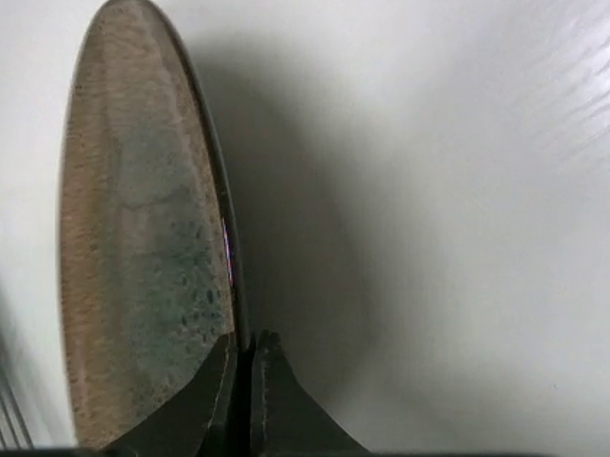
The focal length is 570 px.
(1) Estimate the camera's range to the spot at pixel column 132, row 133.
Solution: Roughly 22.1 cm.
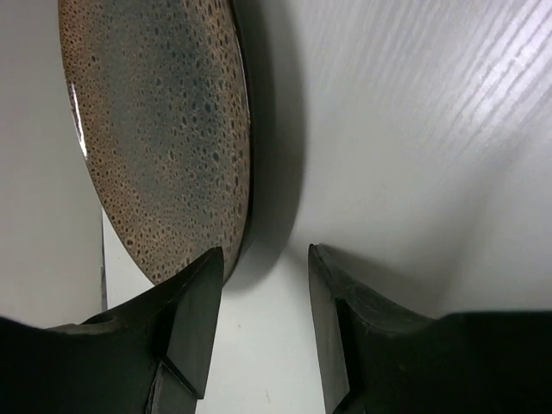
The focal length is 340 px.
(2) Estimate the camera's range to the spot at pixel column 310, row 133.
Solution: Roughly 13.8 cm.
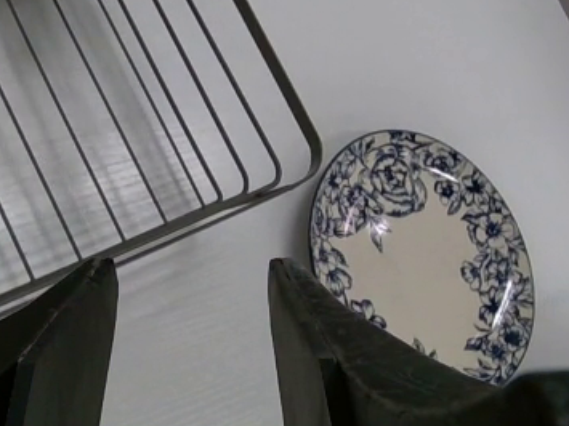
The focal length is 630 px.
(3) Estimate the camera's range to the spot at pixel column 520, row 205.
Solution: Roughly 59.9 cm.
